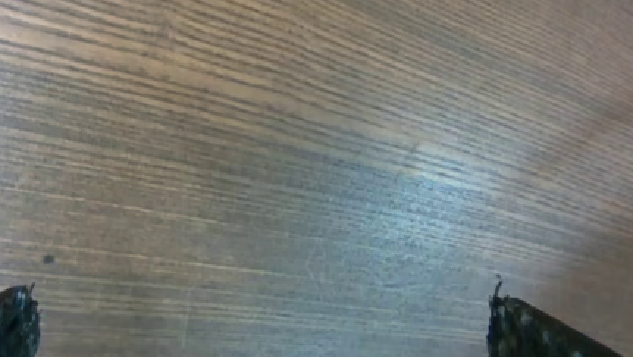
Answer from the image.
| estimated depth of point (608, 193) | 25.3 centimeters. |
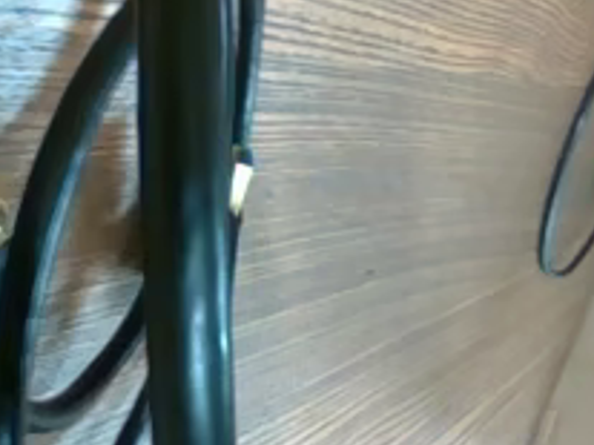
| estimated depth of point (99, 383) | 20.7 centimeters. |
